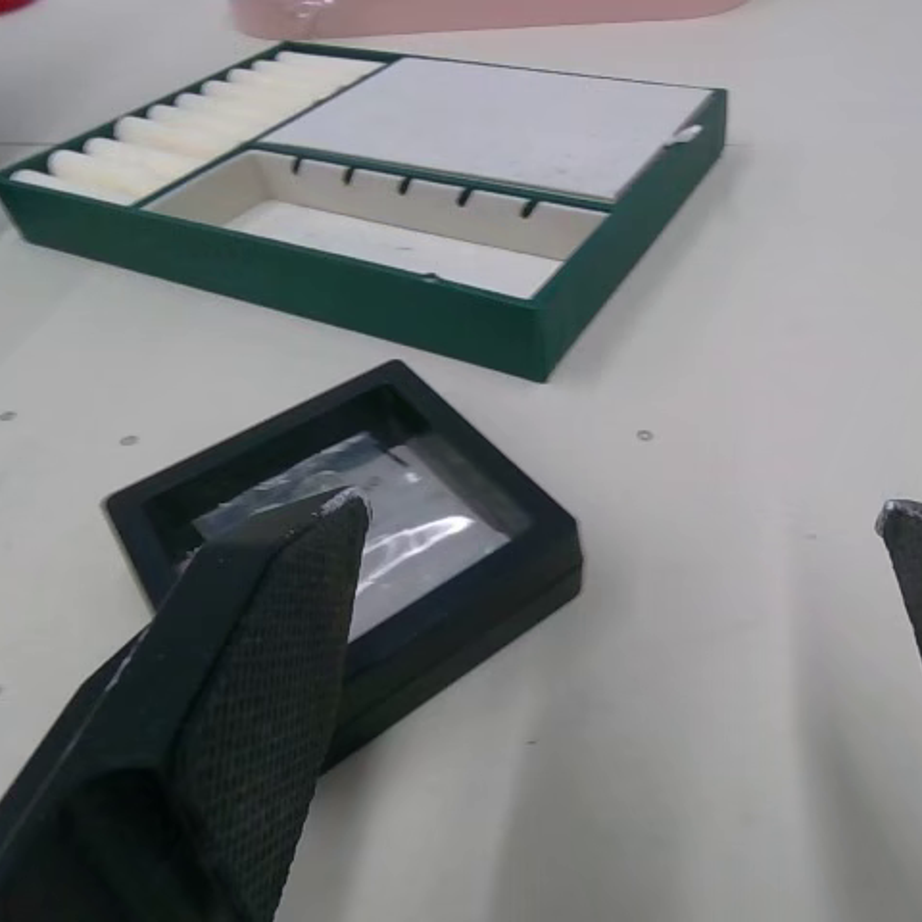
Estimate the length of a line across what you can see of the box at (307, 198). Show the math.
Real span ~ 22.1 cm
Opposite edges: (16, 165), (653, 238)
Span in pixels = sqrt((653 - 16)**2 + (238 - 165)**2) = 641 px
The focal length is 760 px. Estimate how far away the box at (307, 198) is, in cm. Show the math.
Distance from the camera = focal length * real span / span in pixels = 760 * 22.1 / 641 = 26.2 cm
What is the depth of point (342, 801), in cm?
12.4
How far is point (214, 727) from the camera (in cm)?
6.0
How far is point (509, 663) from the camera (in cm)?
14.0
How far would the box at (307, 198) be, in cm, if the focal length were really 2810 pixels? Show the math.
Distance from the camera = focal length * real span / span in pixels = 2810 * 22.1 / 641 = 96.9 cm
